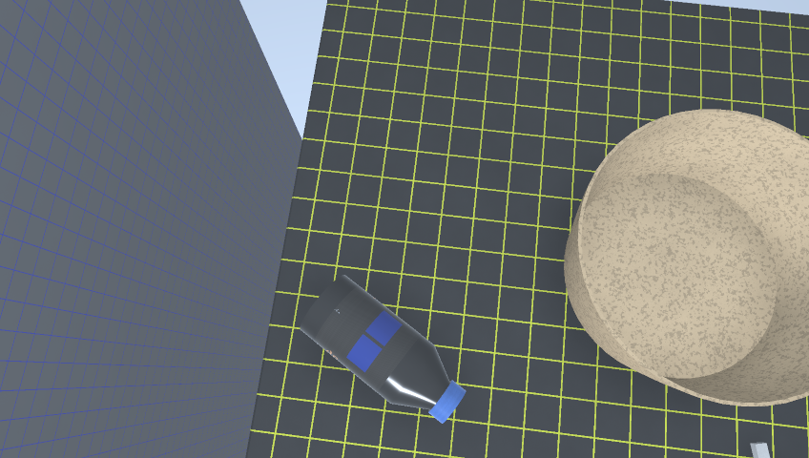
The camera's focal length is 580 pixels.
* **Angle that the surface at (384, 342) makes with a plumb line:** 79°
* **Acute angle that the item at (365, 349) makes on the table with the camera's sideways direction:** 38°
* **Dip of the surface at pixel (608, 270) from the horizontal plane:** 0°
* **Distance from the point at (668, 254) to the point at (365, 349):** 26.5 cm
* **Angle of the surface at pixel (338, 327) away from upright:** 73°
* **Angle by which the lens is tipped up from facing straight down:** 14°
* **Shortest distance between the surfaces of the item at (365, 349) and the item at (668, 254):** 10.5 cm
